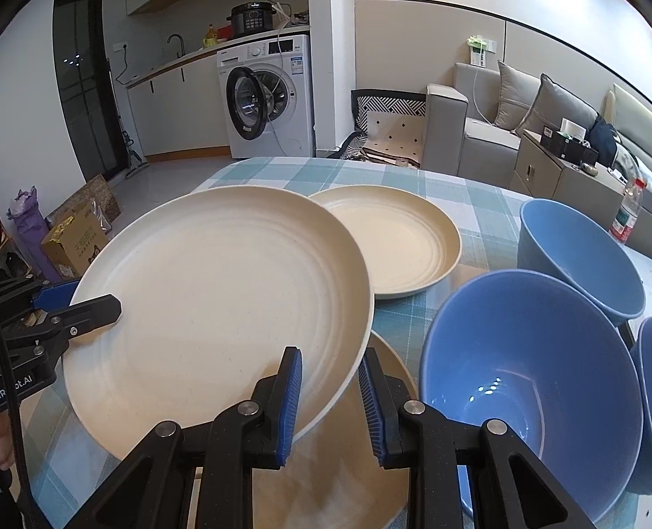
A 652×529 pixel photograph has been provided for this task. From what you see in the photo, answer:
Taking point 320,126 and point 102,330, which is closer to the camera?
point 102,330

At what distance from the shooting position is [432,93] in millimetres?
1019

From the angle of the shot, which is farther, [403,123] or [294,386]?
[403,123]

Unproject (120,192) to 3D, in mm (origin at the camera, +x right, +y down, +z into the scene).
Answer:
(-1673, -632, 1742)

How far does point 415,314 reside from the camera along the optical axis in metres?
0.235

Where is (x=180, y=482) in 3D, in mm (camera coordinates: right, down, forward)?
(-40, 58, 49)

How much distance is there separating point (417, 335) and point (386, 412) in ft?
0.522

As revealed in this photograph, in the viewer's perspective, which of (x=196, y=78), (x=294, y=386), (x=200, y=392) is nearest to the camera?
(x=294, y=386)

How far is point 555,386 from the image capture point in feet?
0.453

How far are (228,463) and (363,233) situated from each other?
28.7 cm

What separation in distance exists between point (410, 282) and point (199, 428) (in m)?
0.229

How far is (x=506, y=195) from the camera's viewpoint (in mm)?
409

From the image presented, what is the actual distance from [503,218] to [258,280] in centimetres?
37.1

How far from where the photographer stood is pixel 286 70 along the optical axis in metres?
1.274

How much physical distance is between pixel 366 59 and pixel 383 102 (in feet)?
1.194

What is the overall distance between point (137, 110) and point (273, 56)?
1520 millimetres

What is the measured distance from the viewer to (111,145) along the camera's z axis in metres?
1.733

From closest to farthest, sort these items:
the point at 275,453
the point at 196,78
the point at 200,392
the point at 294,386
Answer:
the point at 275,453
the point at 294,386
the point at 200,392
the point at 196,78

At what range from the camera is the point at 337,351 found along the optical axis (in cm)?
12.6

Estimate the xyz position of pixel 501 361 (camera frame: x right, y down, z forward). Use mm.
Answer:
(128, 68, 162)

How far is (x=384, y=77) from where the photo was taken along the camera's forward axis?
1606 mm

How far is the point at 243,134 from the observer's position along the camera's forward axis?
150.1cm
